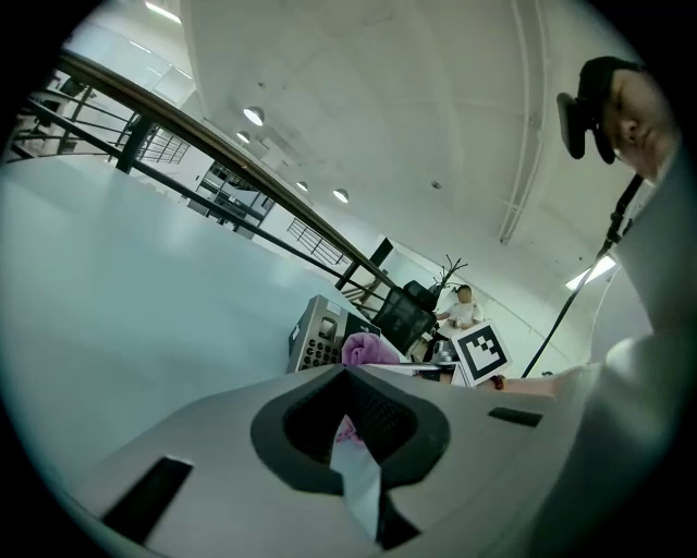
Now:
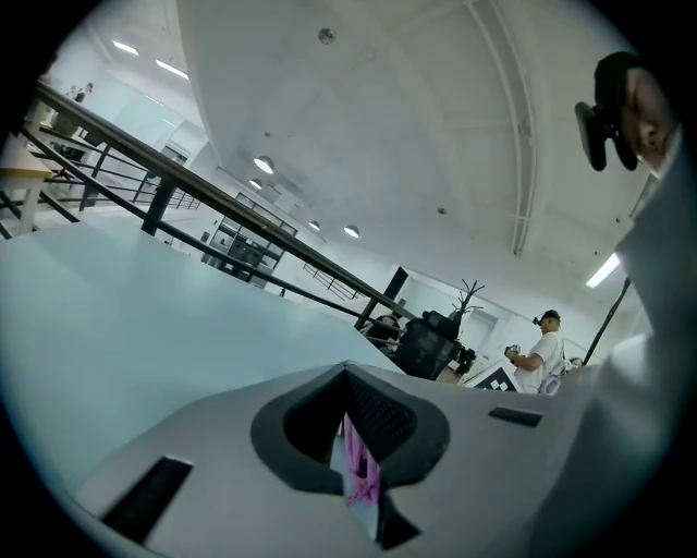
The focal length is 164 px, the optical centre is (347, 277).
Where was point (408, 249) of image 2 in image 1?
[397, 220]
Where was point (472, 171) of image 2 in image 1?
[473, 151]
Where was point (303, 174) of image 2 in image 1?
[295, 130]
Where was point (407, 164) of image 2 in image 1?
[408, 131]
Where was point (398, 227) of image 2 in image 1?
[389, 196]
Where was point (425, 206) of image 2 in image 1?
[418, 180]
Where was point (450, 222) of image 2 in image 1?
[442, 200]
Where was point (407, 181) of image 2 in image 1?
[405, 150]
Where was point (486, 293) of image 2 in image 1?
[467, 274]
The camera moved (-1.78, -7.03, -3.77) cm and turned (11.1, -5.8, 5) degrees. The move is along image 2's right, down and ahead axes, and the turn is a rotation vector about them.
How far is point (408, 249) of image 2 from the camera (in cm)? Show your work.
In image 1: (397, 220)
Lens distortion: small
With the camera's turn undone = (397, 220) rotated by (-11.1, 5.8, -5) degrees = (409, 248)
Parallax in x = 409 − 408 = 1 px, too small to triangulate
Depth by eye ≈ 442.8 cm
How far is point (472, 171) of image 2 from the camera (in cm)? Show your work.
In image 1: (473, 151)
Lens distortion: too large to triangulate
Depth by eye ≈ 206.6 cm
